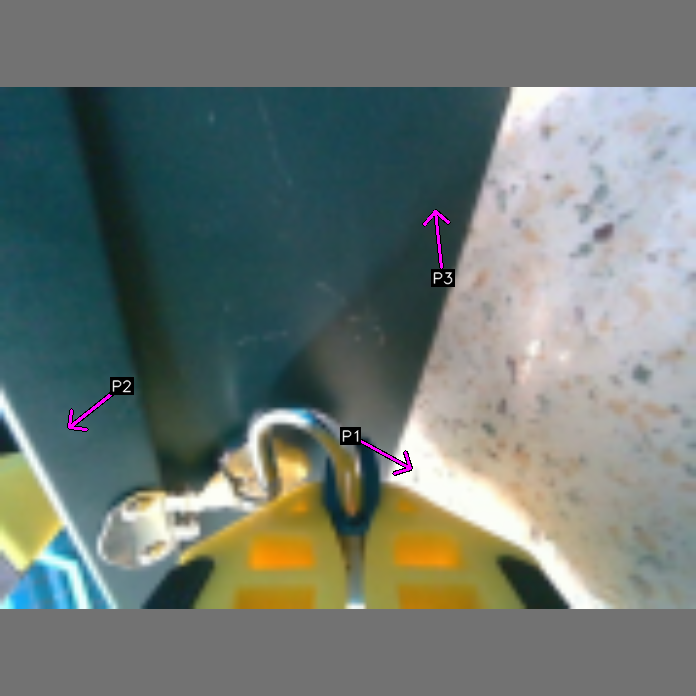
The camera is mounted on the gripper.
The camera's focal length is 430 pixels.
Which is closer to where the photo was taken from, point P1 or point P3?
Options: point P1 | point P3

point P3

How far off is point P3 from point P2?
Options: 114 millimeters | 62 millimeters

62 millimeters

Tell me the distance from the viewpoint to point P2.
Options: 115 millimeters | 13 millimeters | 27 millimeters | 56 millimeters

56 millimeters

